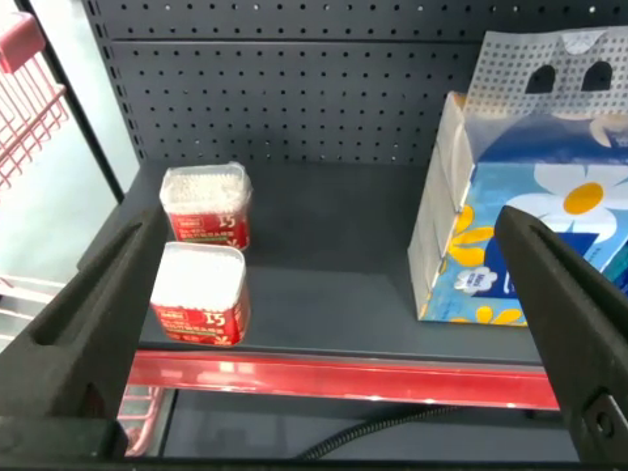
Find any tubs. Give the pixel, then the depth in inches. If something is missing from the image, reply "n/a".
Answer:
(203, 255), 15.2 in
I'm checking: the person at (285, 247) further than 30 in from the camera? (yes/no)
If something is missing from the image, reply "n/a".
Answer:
n/a
